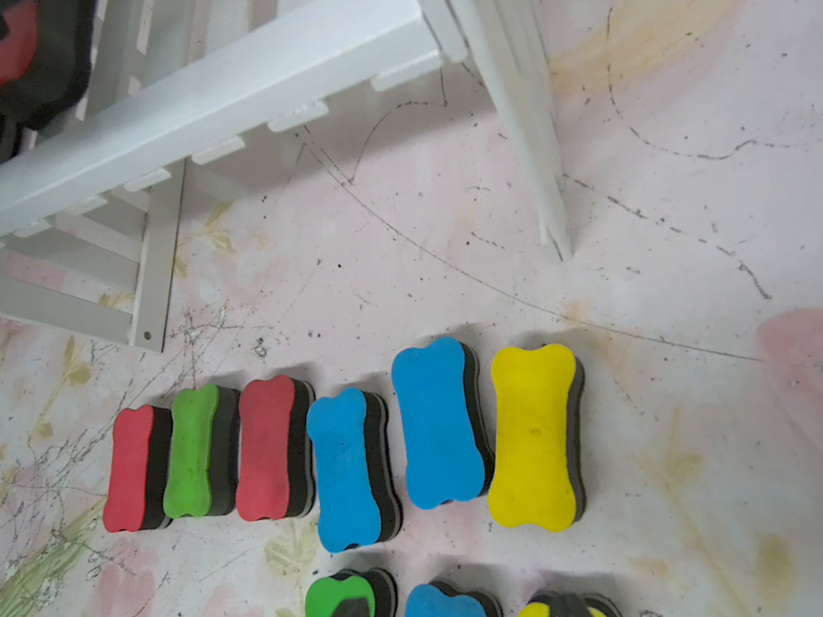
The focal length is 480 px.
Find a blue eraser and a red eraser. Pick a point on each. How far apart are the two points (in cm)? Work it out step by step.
Blue eraser: pixel (438, 370), depth: about 22.4 cm
Red eraser: pixel (145, 423), depth: about 29.6 cm
Offset across the image: about 18.8 cm
Depth offset = 29.6 - 22.4 = 7.2 cm
Distance = sqrt(offset across the image^2 + depth offset^2) = sqrt(18.8^2 + 7.2^2) = 20.1 cm
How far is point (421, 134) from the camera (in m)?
0.284
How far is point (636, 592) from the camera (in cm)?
18.9
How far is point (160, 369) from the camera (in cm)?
33.5
